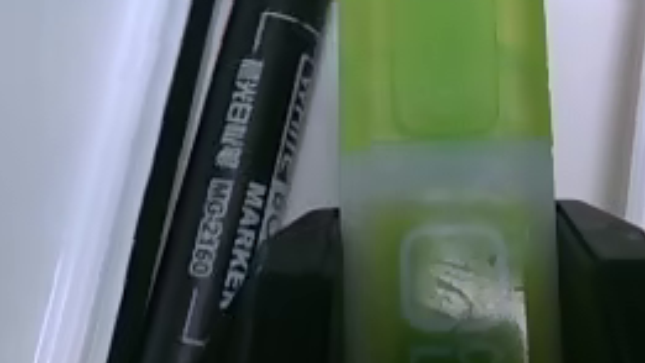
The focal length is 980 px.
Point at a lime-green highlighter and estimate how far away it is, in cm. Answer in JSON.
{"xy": [451, 250], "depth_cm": 10.2}
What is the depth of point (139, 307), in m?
0.17
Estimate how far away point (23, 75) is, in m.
0.17
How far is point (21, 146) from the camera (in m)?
0.16
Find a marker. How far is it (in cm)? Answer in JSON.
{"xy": [236, 181], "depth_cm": 16.9}
